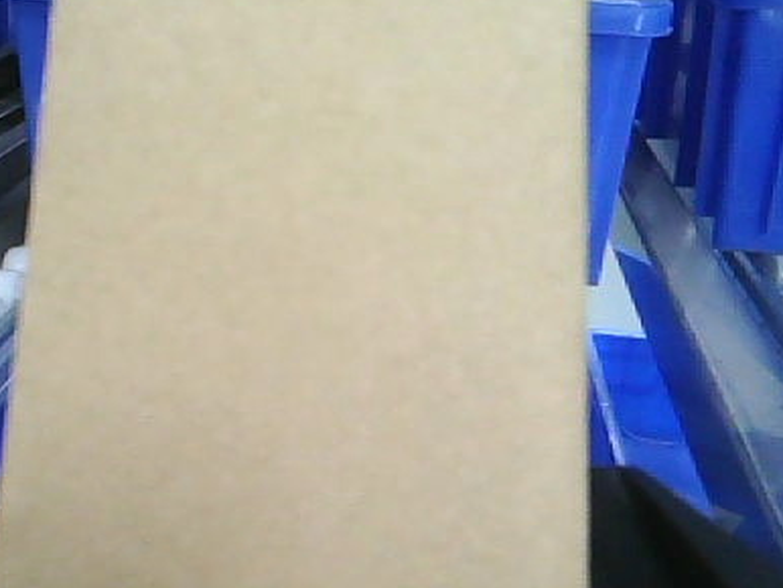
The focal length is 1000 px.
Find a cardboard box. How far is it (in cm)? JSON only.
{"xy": [299, 217], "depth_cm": 8.2}
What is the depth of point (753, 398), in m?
0.43
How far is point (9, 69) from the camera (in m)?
0.92
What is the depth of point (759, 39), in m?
0.59
